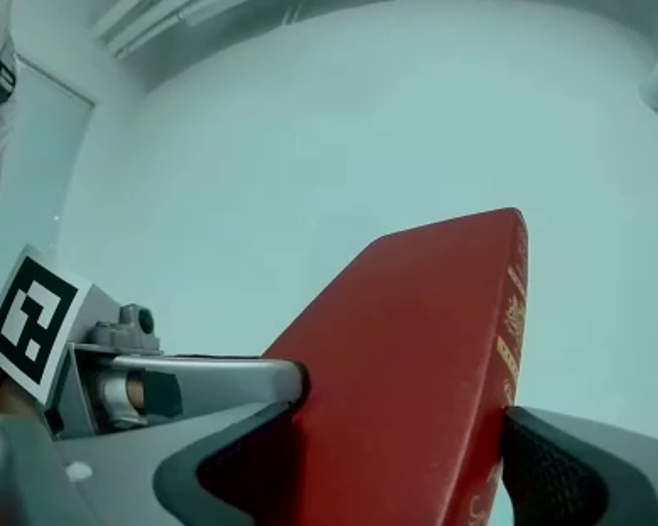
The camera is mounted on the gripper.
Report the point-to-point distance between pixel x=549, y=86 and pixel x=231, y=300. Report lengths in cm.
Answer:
roughly 134.2 centimetres
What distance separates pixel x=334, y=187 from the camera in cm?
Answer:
The depth is 80.1 centimetres.
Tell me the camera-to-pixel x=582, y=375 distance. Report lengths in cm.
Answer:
Roughly 43.0 centimetres from the viewpoint.
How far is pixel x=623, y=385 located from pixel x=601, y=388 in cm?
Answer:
Close to 8.5 centimetres.
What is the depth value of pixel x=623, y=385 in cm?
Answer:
I'd estimate 36.3 centimetres.
